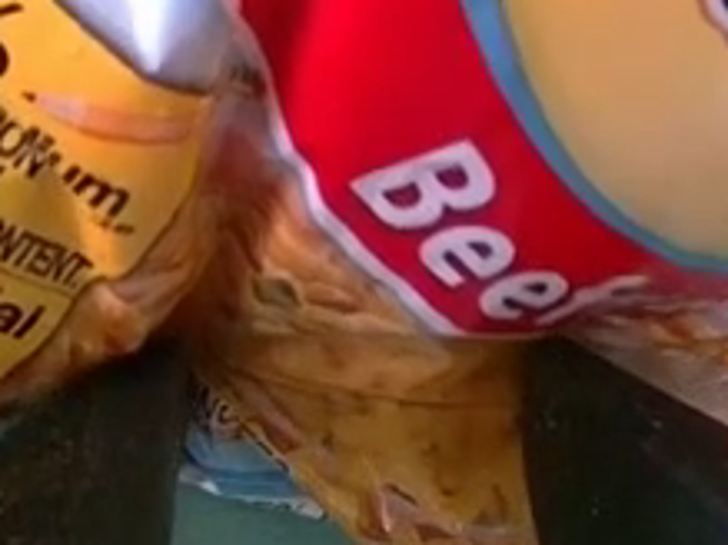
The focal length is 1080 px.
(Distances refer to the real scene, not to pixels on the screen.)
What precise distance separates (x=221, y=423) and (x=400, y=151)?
0.132 feet

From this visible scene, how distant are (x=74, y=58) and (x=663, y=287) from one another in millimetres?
49

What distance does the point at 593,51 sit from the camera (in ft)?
0.233

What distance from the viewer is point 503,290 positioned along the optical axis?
88 mm

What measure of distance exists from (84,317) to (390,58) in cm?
3.4

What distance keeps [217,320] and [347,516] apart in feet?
0.077

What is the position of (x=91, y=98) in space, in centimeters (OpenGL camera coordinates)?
(-1.9, 1.2, -7.3)

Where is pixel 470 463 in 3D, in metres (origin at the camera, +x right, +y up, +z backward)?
(0.010, -0.018, -0.105)

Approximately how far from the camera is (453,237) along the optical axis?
0.271ft

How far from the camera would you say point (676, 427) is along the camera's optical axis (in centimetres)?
8.6

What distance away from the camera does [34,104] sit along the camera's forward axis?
73mm

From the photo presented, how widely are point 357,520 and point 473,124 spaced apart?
0.046 metres

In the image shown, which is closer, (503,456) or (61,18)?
(61,18)

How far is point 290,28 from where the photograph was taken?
0.238 feet

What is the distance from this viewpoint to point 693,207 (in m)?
0.079

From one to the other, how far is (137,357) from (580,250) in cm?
4.1

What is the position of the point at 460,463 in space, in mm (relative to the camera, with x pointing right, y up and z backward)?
(9, -18, -104)

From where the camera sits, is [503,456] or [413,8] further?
[503,456]

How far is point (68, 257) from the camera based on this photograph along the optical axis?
81mm

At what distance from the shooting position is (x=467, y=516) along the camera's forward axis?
10.5 centimetres
